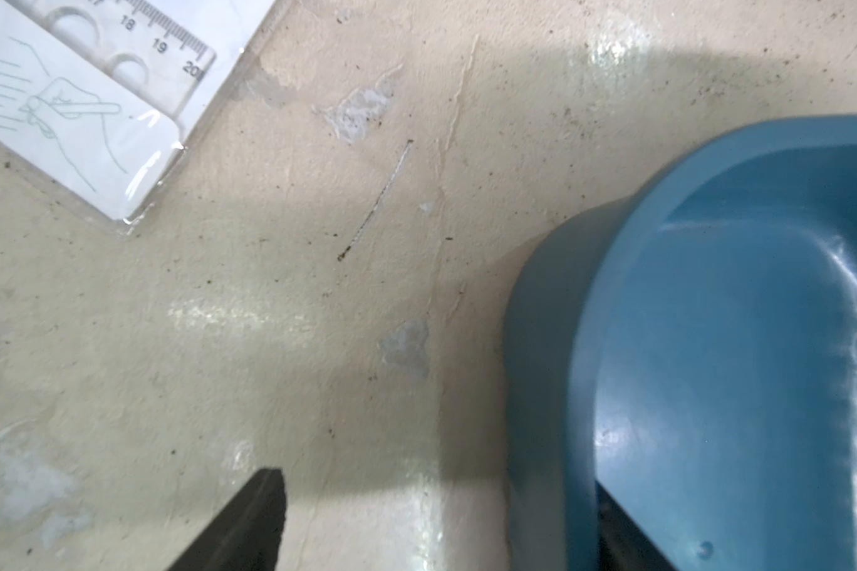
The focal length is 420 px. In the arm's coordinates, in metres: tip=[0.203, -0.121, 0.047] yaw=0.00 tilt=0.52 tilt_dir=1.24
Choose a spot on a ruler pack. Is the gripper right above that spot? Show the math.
Ruler pack: at (72, 10)
Where the gripper would land: (413, 432)
Error right in the image ≈ -0.089 m
Error up in the image ≈ 0.109 m
Image right, in the arm's axes = (cos(yaw), sin(yaw)) = (cos(0.00), sin(0.00)) = (1.000, 0.000)
Image up, in the arm's axes = (-sin(yaw), cos(yaw)) = (0.000, 1.000)
Move = error right × image right + error up × image up = -0.089 × (1.000, 0.000) + 0.109 × (0.000, 1.000) = (-0.089, 0.109) m
New position = tip + move = (0.203, -0.121) + (-0.089, 0.109) = (0.114, -0.012) m
Distance to move = √((-0.089)² + 0.109²) = 0.141 m
Lined up (within 0.02 m)? 0.141 ≥ 0.02, so no
